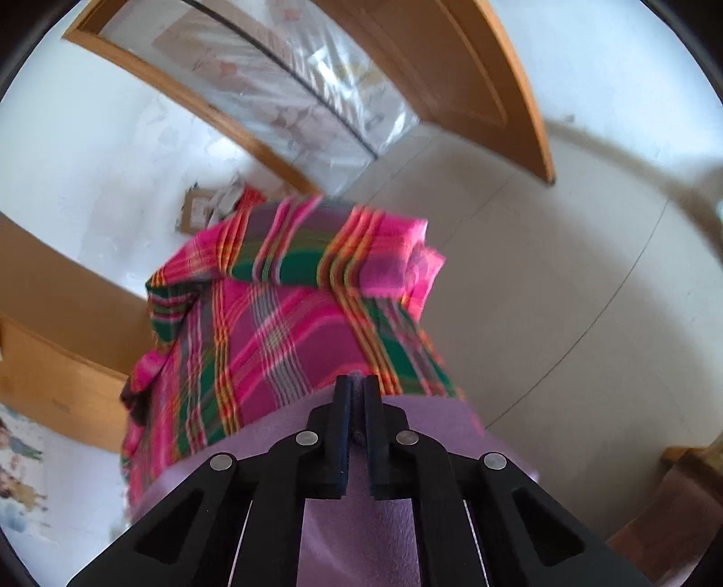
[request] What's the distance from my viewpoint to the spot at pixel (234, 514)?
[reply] about 5.4 centimetres
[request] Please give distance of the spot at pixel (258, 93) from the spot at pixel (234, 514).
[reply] about 159.4 centimetres
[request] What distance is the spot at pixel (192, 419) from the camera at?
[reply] about 23.4 centimetres
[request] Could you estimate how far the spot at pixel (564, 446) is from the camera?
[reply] about 50.8 centimetres
